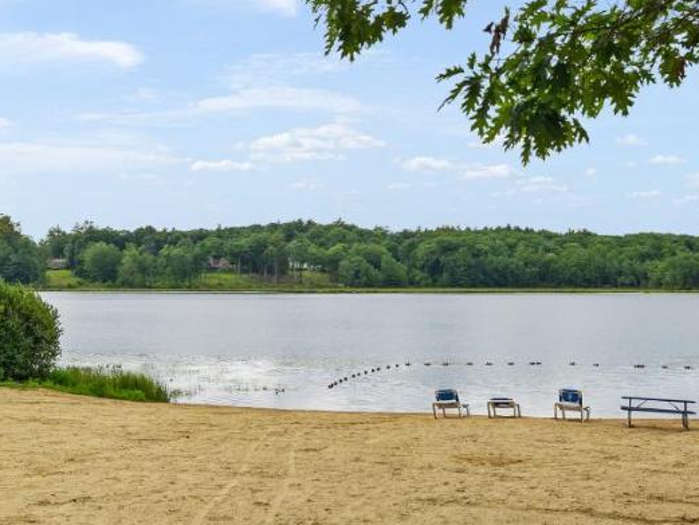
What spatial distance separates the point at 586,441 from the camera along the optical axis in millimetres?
13756

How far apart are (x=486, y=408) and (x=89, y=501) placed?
14528 mm

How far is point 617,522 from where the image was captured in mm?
8490

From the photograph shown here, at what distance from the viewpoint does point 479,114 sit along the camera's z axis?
453 cm

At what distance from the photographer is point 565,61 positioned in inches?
166

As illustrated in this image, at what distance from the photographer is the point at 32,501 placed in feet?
31.2

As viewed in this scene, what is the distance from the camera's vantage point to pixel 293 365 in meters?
35.0

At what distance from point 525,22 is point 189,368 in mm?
30784

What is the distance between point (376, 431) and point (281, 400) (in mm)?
10346

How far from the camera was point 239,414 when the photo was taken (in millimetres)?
17124

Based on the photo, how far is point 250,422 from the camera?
1563 cm

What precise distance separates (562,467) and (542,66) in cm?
816

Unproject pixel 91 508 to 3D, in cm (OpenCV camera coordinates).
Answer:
(-256, 246, 920)

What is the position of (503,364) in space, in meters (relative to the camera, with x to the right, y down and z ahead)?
(6.36, 4.16, 36.25)

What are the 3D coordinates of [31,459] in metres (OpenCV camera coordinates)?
(-4.06, 2.53, 11.80)

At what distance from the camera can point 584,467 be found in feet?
37.0
